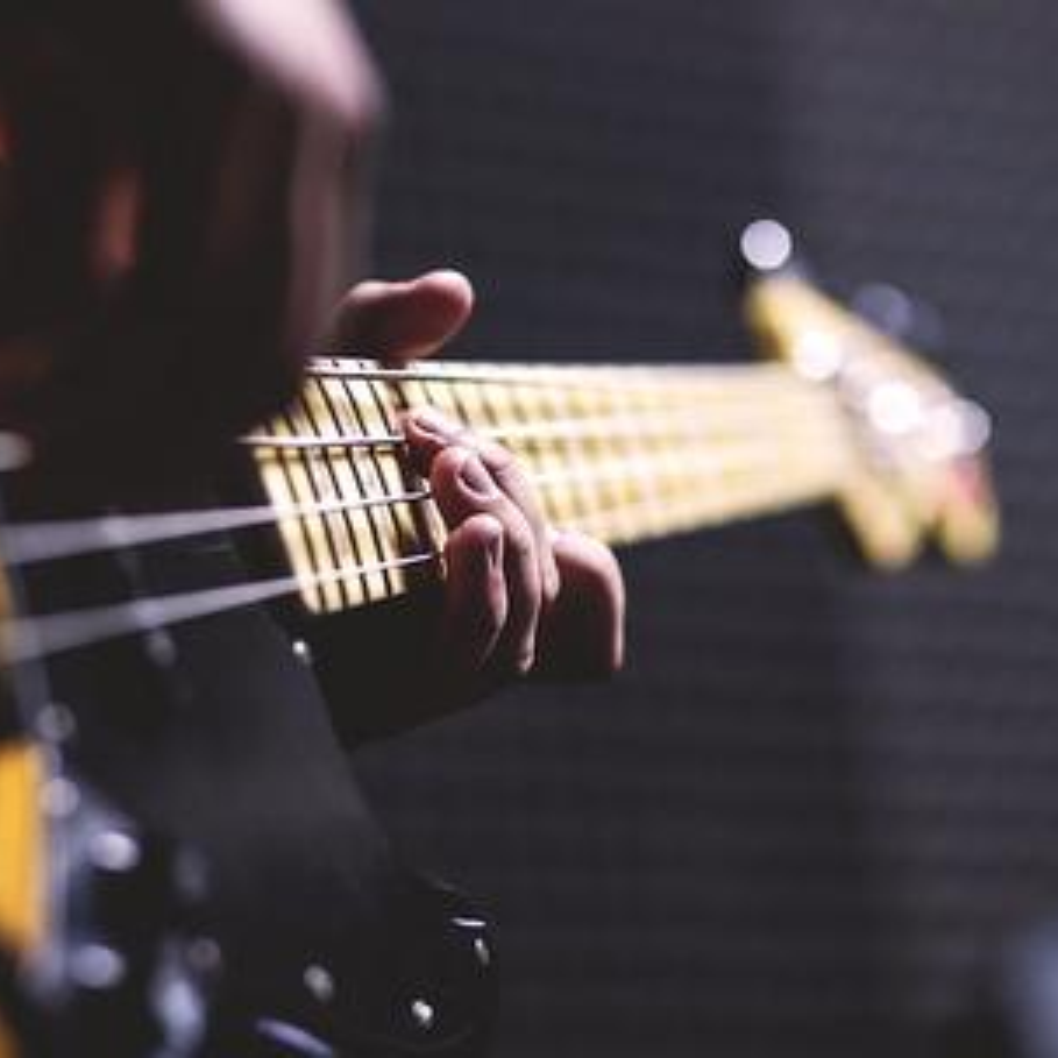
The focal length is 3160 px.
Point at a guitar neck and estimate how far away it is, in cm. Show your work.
Pixel: (567, 459)
Endpoints: (267, 487), (839, 424)
Size in pixels = √((839 - 267)² + (487 - 424)²) = 575 px
Physical size ≈ 17.0 cm
Depth = focal length × physical size / size in pixels = 3160 × 17.0 / 575 = 93.4 cm
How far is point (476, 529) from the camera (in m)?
0.783
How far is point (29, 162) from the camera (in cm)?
60.6
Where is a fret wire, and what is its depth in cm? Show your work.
Pixel: (336, 480)
Endpoints: (316, 382), (361, 602)
Size in pixels = √((361 - 316)² + (602 - 382)²) = 225 px
Physical size ≈ 5.6 cm
Depth = focal length × physical size / size in pixels = 3160 × 5.6 / 225 = 78.6 cm
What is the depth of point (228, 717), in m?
0.714
